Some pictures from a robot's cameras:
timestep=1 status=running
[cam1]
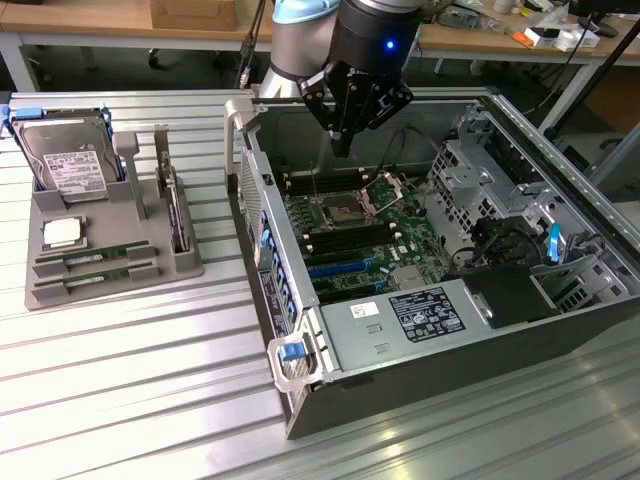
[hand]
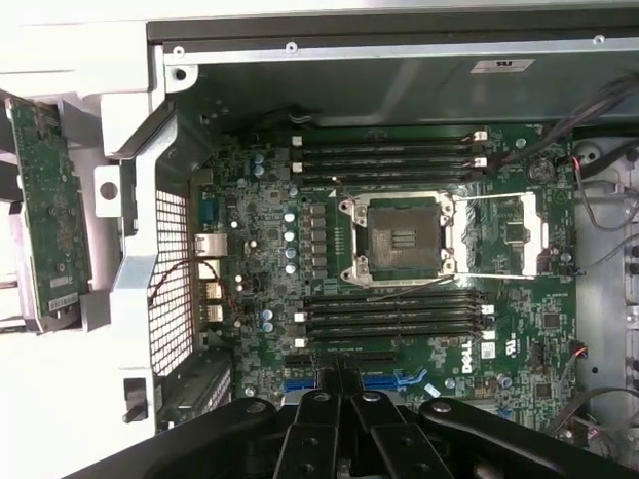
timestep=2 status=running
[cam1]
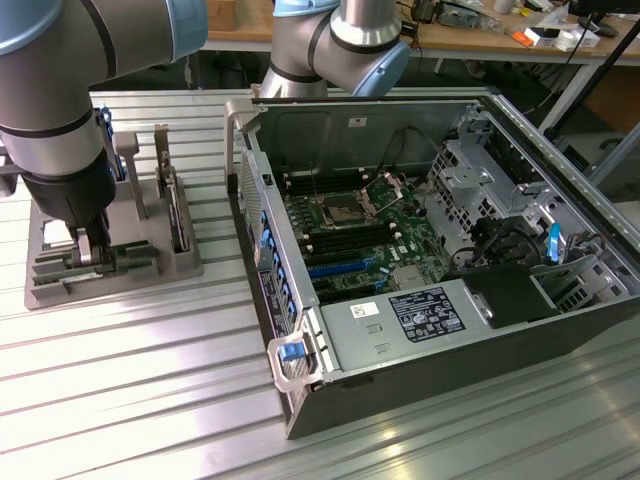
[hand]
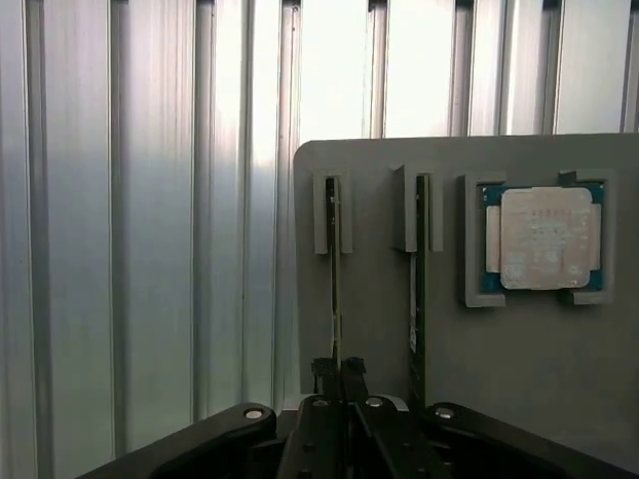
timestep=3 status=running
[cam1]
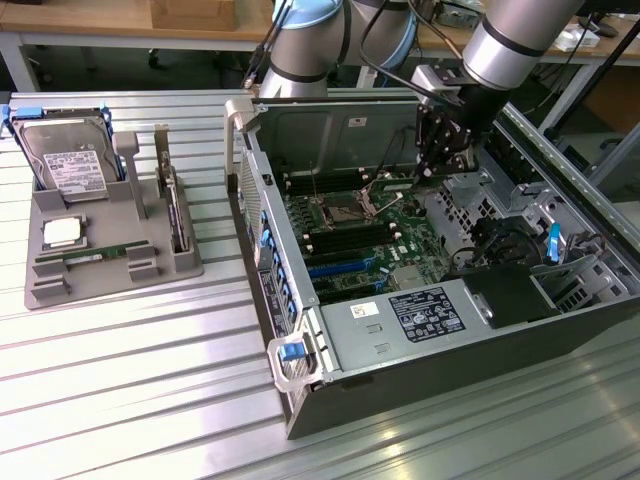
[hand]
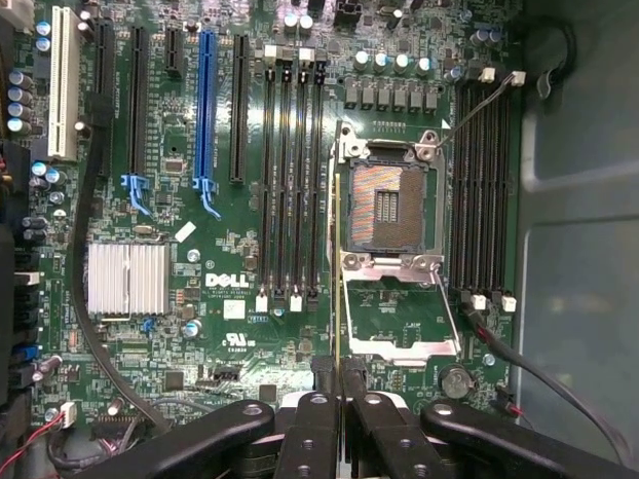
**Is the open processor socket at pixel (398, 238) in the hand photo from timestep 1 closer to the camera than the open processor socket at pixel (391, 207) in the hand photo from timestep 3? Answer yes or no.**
no

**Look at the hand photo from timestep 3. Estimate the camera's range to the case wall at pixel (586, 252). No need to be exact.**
around 8 in

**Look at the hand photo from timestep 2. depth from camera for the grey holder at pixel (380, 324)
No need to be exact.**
around 7 in

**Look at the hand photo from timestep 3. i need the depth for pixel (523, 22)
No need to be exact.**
around 11 in

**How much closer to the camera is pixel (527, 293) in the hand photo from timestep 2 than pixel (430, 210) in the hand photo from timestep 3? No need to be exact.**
3 in

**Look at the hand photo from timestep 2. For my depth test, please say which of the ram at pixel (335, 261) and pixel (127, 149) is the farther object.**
pixel (127, 149)

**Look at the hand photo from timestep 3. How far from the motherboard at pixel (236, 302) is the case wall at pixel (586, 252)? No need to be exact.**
around 8 in

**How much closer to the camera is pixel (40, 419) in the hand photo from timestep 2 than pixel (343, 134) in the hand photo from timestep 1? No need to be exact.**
5 in

